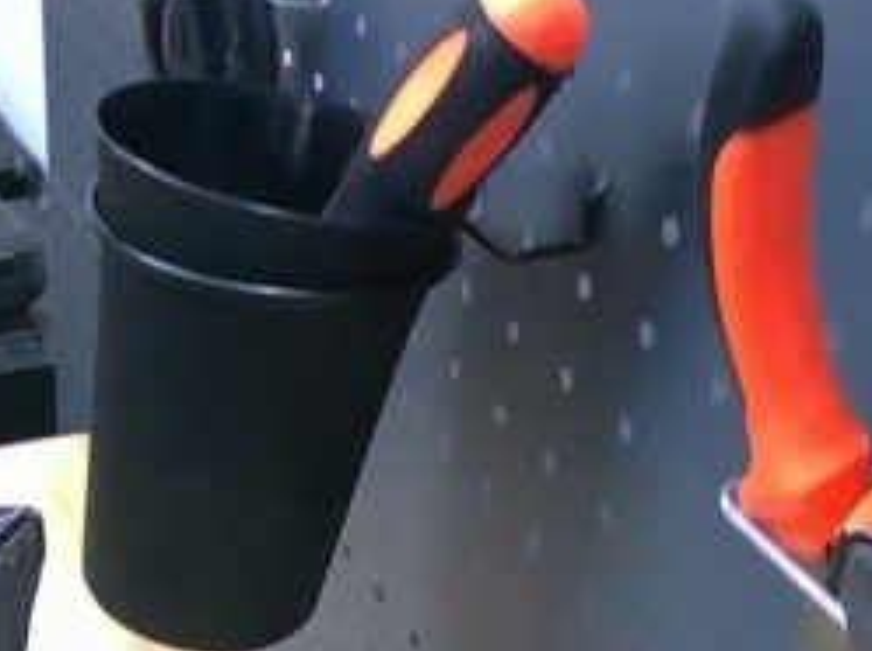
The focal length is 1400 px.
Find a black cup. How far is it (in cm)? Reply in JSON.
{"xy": [236, 393], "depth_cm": 29.1}
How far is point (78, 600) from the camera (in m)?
0.653
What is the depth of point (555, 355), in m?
0.336
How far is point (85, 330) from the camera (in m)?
0.723
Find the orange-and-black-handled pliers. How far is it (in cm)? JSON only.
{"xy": [509, 50], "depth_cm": 25.0}
